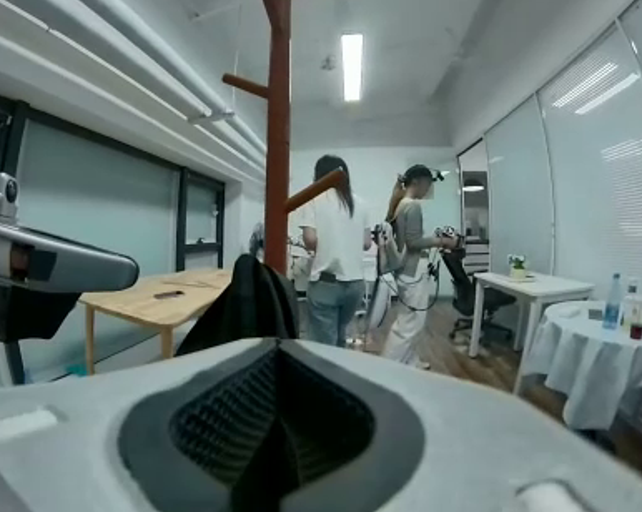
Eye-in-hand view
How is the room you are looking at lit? The room is brightly lit, with a long rectangular light on the ceiling.
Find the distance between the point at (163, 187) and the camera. Looks like 2.21 m.
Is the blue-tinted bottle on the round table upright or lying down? Upright
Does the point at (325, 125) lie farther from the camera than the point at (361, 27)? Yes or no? yes
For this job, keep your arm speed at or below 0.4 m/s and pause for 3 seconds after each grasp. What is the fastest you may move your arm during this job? 0.4 m/s
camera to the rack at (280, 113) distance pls Around 0.32 m.
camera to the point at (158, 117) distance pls Estimated at 1.53 m.
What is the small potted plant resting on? The small potted plant is on the white table on the right side of the room.
